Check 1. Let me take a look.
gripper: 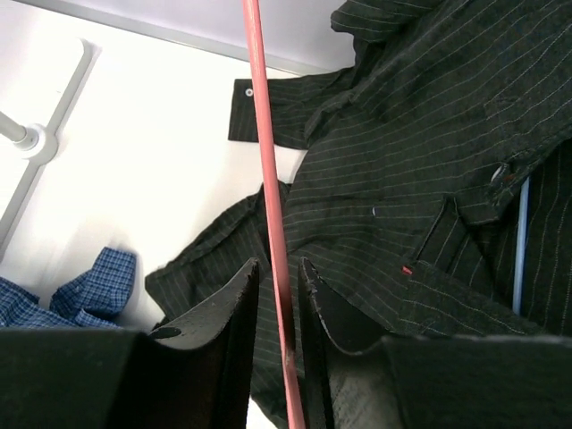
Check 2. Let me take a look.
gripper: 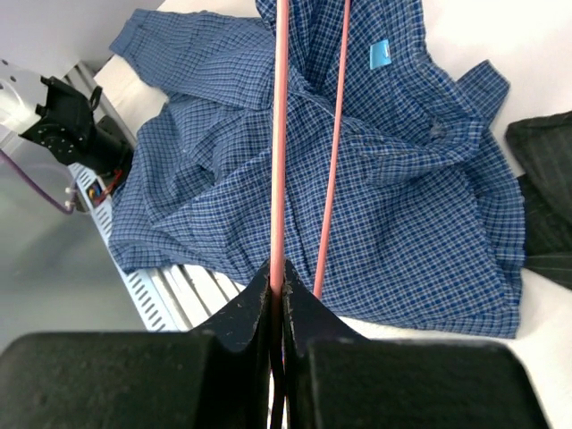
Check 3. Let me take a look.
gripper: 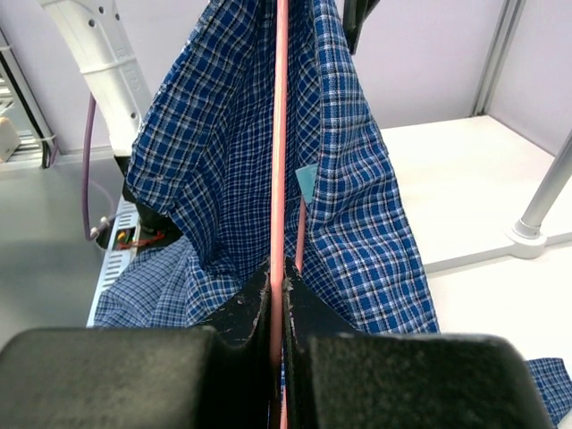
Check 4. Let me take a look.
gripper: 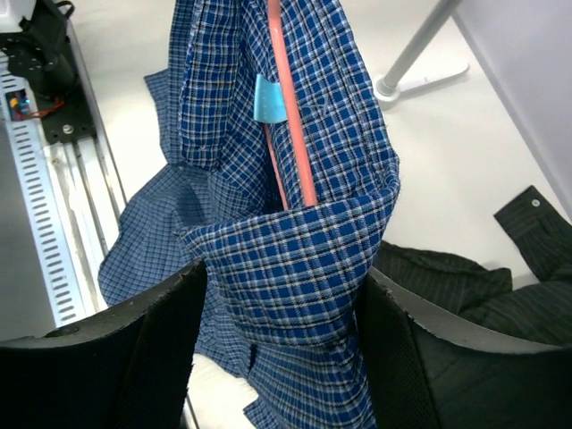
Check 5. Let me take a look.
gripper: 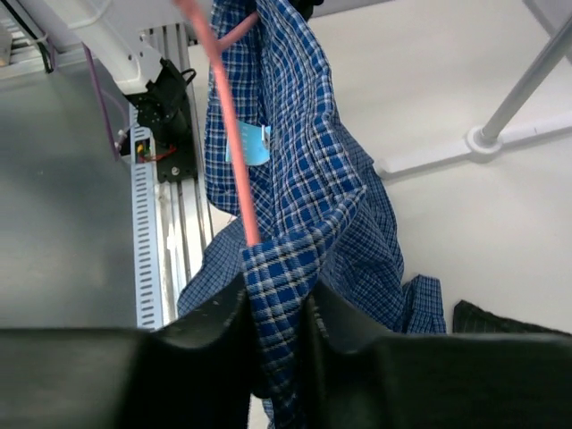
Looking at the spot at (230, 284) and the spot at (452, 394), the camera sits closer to the spot at (452, 394).
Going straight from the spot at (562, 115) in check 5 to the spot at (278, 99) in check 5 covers 63.6 centimetres.
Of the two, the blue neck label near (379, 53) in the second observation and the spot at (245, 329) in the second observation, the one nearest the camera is the spot at (245, 329) in the second observation.
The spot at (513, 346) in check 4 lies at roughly 6.2 centimetres from the camera.
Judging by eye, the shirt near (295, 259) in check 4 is 12.2 centimetres from the camera.
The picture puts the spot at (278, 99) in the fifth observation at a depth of 16.2 centimetres.
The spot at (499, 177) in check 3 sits 63.7 centimetres from the camera.
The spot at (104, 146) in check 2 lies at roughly 51.3 centimetres from the camera.
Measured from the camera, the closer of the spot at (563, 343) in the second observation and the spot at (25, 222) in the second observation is the spot at (563, 343) in the second observation.
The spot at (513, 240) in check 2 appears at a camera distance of 29.8 centimetres.
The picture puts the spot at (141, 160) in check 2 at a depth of 46.7 centimetres.
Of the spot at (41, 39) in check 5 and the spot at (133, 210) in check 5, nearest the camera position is the spot at (133, 210) in check 5.
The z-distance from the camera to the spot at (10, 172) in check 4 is 49.7 centimetres.
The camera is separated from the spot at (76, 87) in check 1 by 54.9 centimetres.
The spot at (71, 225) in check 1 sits 49.4 centimetres from the camera.
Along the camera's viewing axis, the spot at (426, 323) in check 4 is 8.3 centimetres out.
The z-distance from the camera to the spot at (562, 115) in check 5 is 57.9 centimetres.
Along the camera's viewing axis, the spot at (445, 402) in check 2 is 3.1 centimetres out.
